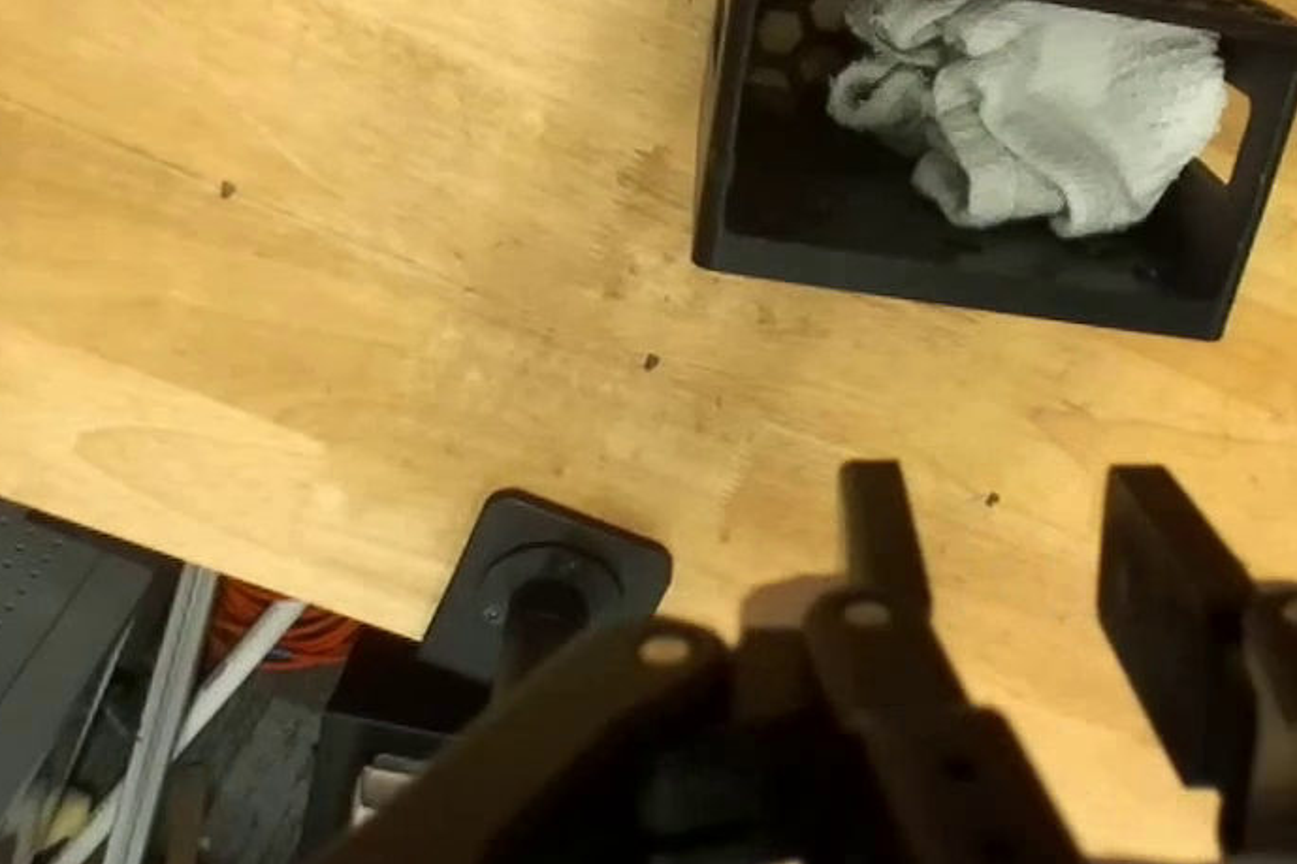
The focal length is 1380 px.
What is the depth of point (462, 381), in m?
0.492
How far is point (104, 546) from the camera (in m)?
1.301
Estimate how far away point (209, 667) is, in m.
1.545
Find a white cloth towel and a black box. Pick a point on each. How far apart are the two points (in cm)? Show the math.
White cloth towel: pixel (1043, 100), depth ≈ 36.1 cm
Black box: pixel (817, 219), depth ≈ 36.8 cm
Offset across the image ≈ 6.6 cm
Depth offset = 36.8 − 36.1 = 0.7 cm
Distance = √(offset across the image² + depth offset²) = √(6.6² + 0.7²) = 6.6 cm
